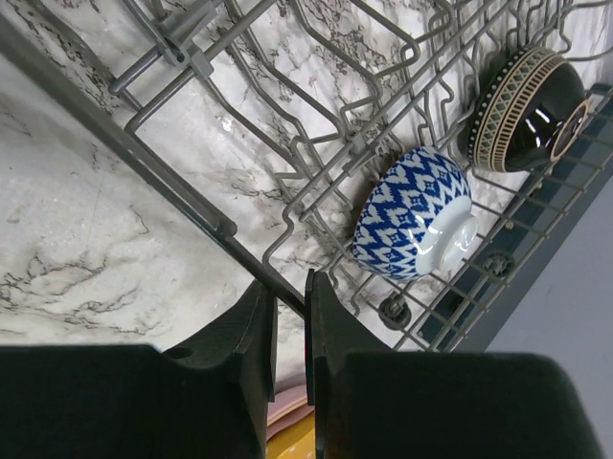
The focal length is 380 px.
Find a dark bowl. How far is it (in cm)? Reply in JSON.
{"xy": [531, 110], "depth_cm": 29.2}
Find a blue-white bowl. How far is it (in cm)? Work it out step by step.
Pixel: (416, 229)
Edges: (392, 278), (448, 160)
Apparent size = √((448 − 392)² + (278 − 160)²) = 131 px
Physical size ≈ 9.7 cm
Distance = focal length × physical size / apparent size = 380 × 9.7 / 131 = 28.1 cm
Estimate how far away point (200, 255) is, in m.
0.220
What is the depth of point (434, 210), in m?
0.259
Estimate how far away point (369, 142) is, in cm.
26.8
